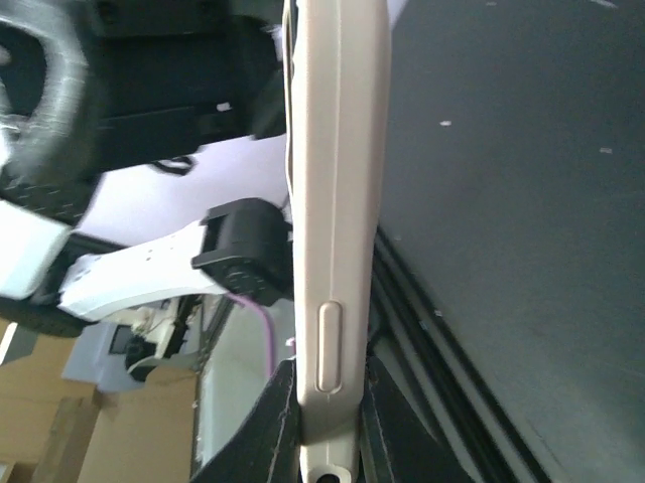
The camera depth at the point at (279,110) is 17 centimetres.
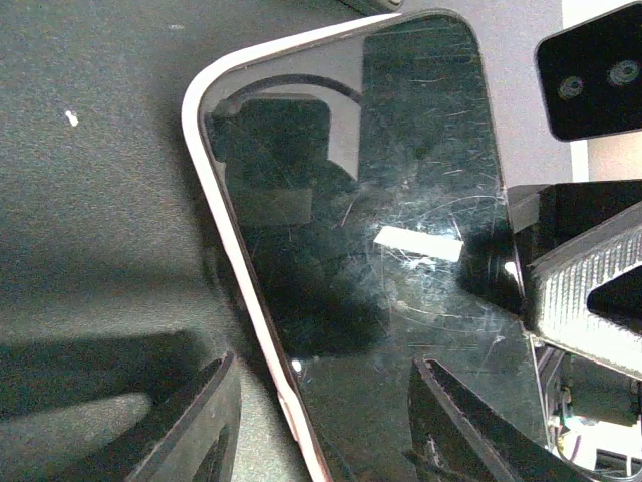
The camera depth at the point at (210,294) is 10 centimetres.
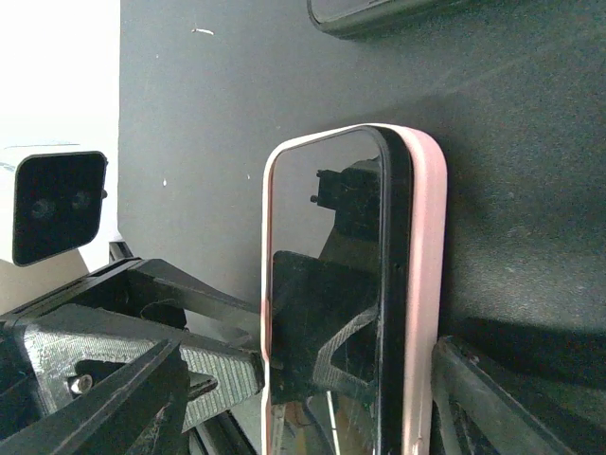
The camera depth at the point at (74,168) is 14 centimetres.
